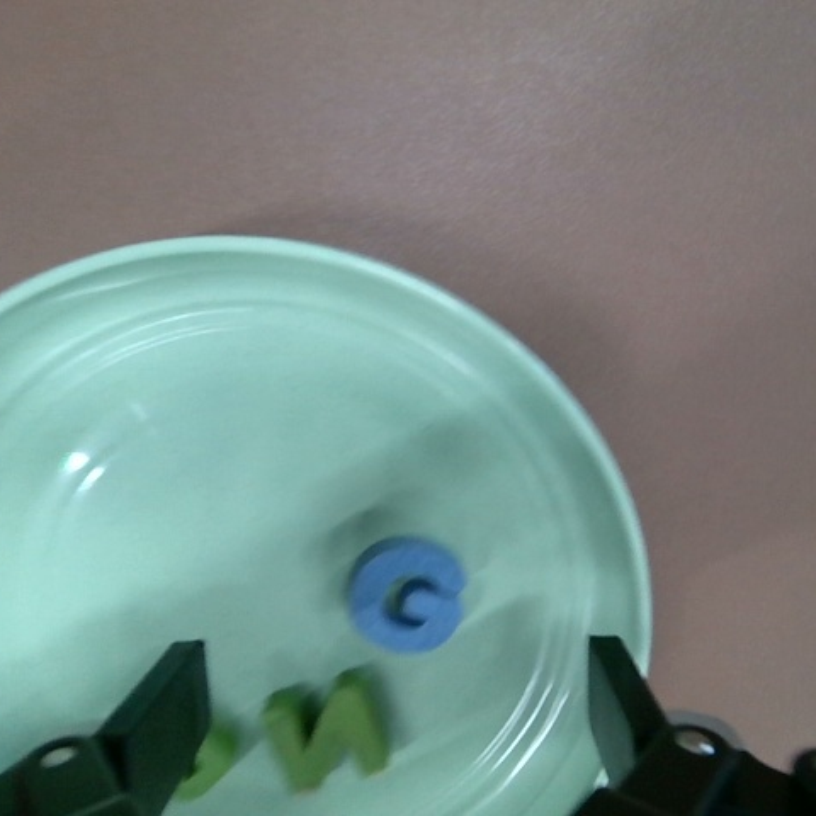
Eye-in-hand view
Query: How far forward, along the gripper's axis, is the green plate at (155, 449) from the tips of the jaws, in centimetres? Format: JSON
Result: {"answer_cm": 1.1}
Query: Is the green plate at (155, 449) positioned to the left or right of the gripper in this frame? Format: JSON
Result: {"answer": "left"}
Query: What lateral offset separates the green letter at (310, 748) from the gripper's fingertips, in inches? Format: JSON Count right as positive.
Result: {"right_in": -1.0}
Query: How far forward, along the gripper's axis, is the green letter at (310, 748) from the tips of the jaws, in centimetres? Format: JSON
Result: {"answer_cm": 1.6}
